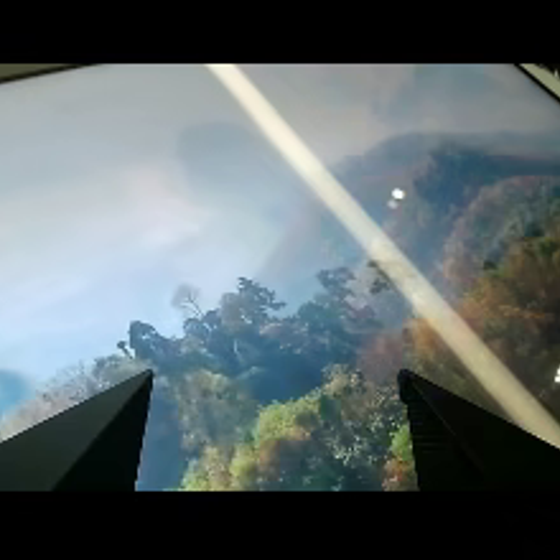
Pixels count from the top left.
distance camera to the surface at x=57, y=365 - 52.9 centimeters.
distance from camera to the surface at x=383, y=98 - 82.2 centimeters.
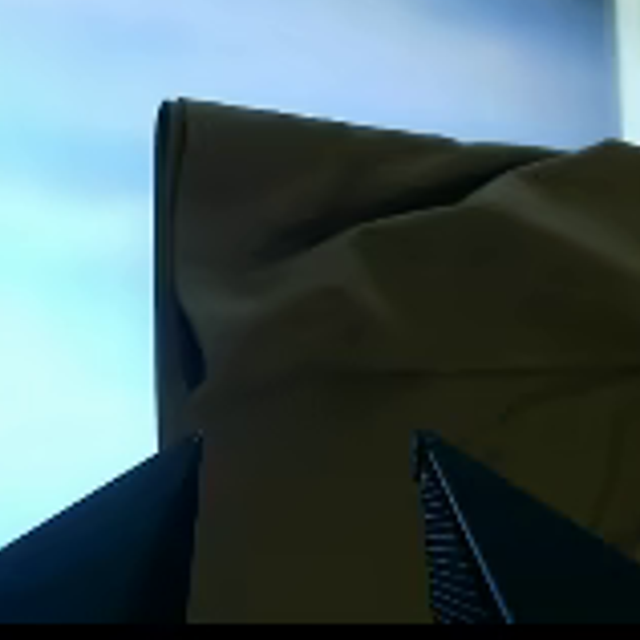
distance camera to the surface at x=143, y=34 - 45.7 centimeters.
distance from camera to the surface at x=285, y=536 - 43.5 centimeters.
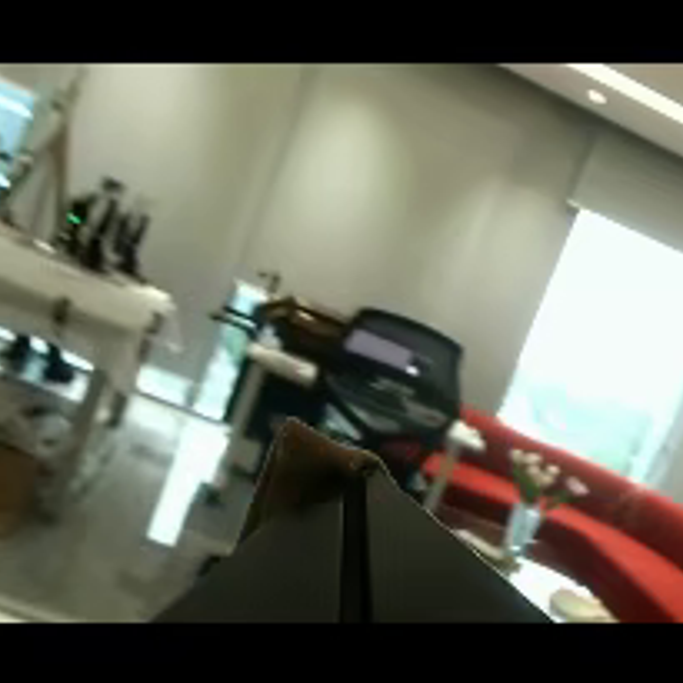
distance camera to the surface at x=114, y=131 - 302.9 centimeters.
distance from camera to the surface at x=484, y=141 - 324.3 centimeters.
